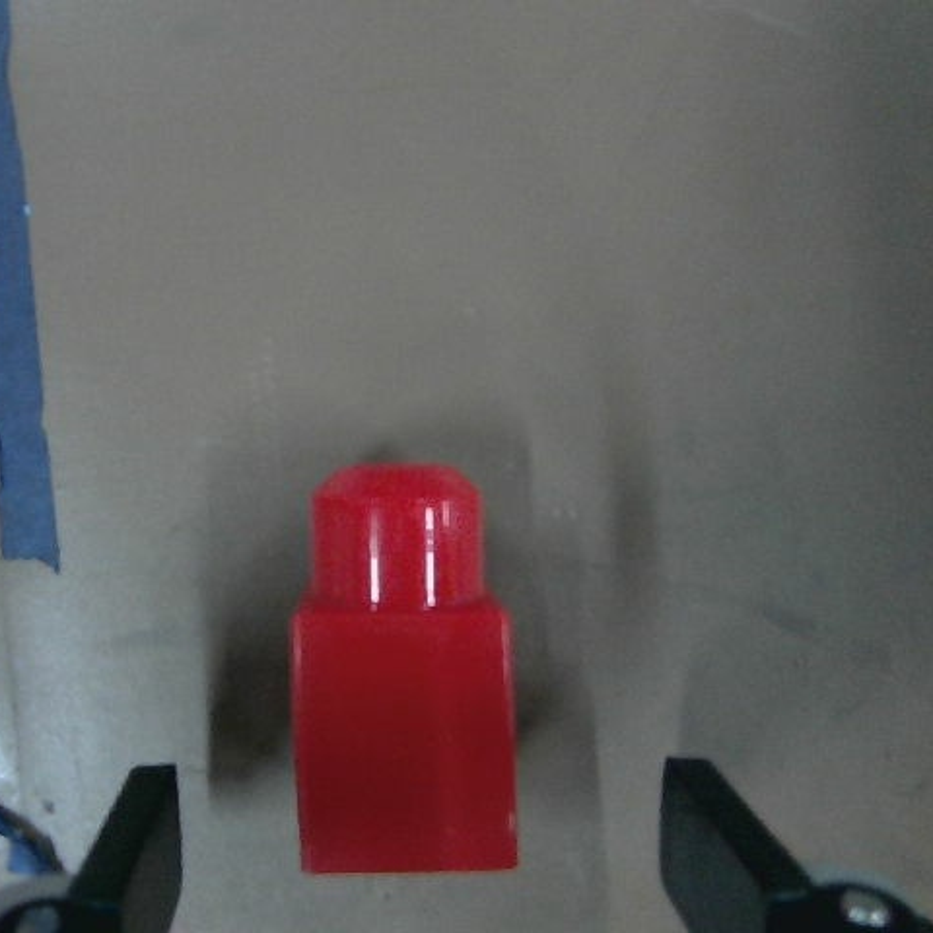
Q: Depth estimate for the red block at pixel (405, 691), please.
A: 12.7cm.
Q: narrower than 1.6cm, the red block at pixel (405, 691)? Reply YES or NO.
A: NO
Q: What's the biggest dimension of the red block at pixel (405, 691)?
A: 5.8cm, roughly.
